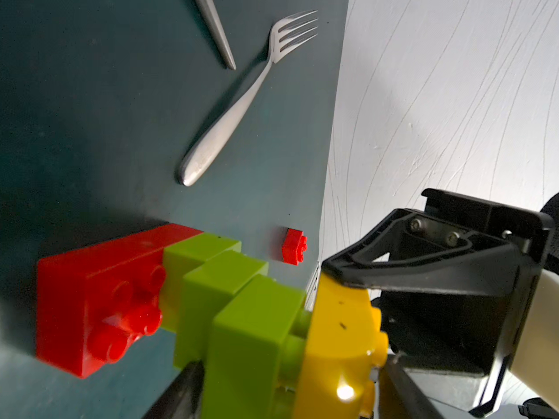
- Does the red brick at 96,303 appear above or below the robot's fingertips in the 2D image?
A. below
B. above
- B
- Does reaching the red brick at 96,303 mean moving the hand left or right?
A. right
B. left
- B
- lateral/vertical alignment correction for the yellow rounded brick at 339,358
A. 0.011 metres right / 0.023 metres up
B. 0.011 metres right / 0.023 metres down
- A
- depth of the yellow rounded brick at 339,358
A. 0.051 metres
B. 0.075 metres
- B
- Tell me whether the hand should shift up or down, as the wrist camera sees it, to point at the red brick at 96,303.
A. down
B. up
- B
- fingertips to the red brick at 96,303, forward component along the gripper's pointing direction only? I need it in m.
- 0.005 metres
